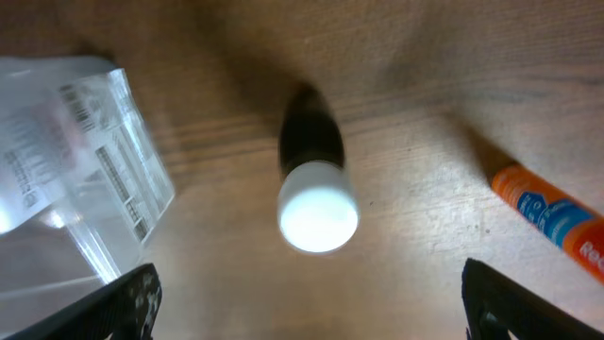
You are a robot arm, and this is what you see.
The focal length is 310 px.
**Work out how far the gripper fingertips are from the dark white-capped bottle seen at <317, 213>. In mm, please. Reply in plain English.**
The Euclidean distance from the gripper fingertips to the dark white-capped bottle seen at <317, 213> is 25 millimeters.

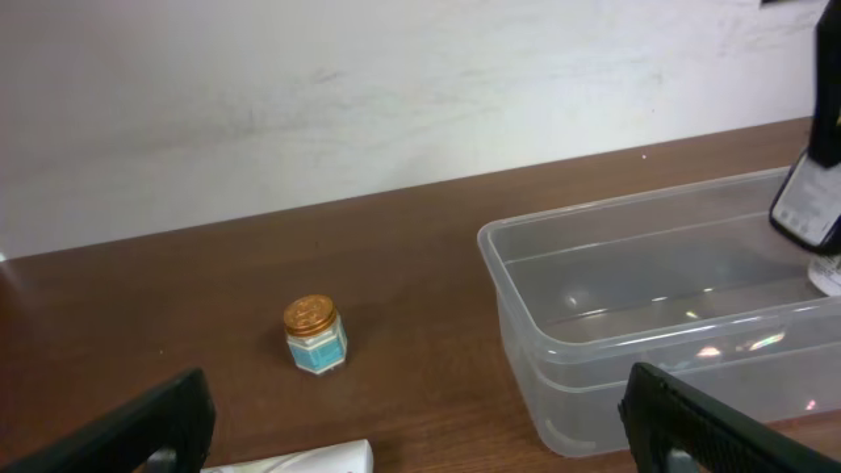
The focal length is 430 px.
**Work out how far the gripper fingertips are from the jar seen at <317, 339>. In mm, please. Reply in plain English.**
The Euclidean distance from the gripper fingertips to the jar seen at <317, 339> is 237 millimeters.

